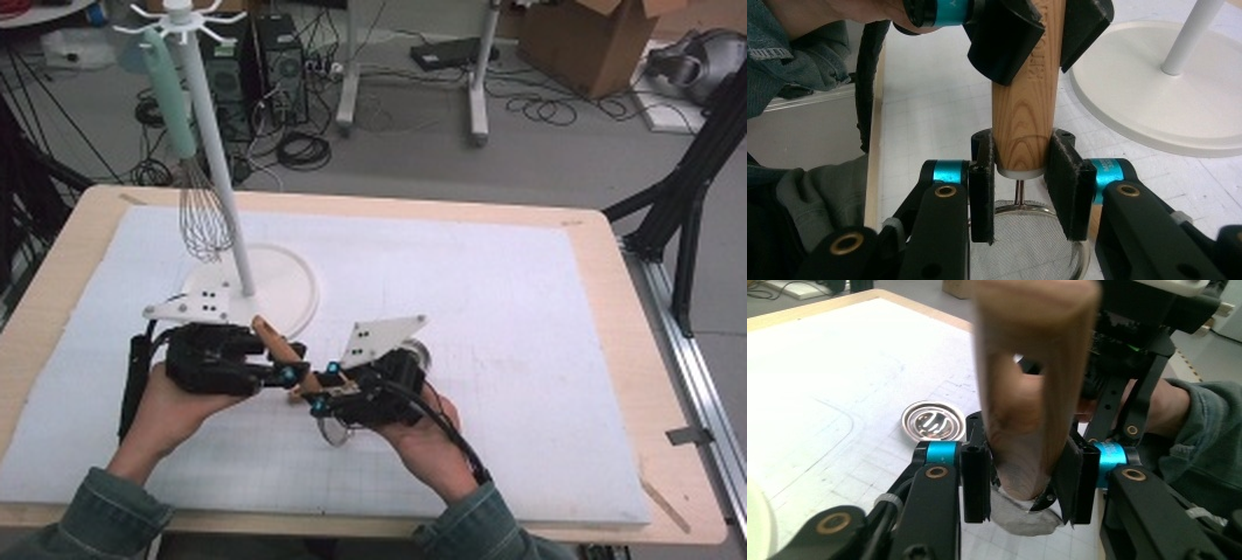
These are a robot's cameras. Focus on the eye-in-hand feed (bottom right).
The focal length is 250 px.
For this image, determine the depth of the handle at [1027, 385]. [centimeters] roughly 7.2 centimeters
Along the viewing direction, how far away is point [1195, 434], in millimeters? roughly 220 millimeters
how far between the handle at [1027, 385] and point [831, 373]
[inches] roughly 13.4 inches
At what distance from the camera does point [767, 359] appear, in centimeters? roughly 31.6 centimeters
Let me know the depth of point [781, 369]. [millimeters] roughly 310 millimeters
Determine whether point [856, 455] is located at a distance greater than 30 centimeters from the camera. no
